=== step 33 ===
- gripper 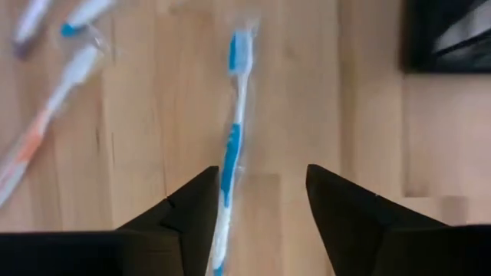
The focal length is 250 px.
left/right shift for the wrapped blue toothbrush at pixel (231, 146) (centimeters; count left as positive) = 2.0
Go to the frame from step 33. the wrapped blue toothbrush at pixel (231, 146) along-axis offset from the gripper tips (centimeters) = 7.8
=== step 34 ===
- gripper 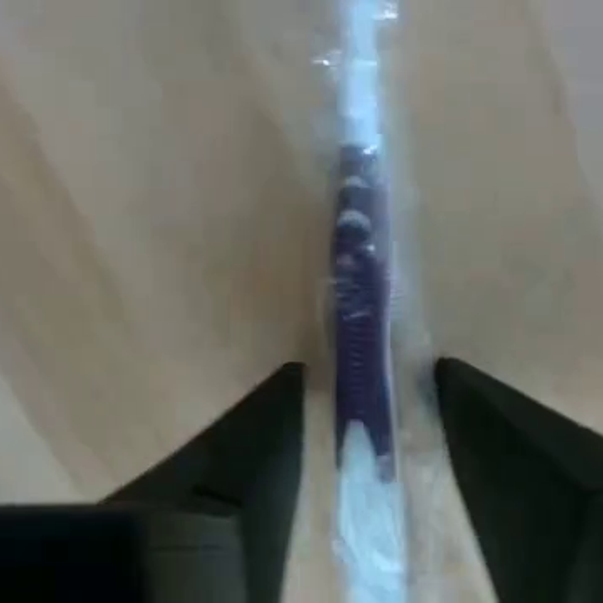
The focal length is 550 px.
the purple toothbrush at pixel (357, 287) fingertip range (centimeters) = 2.5
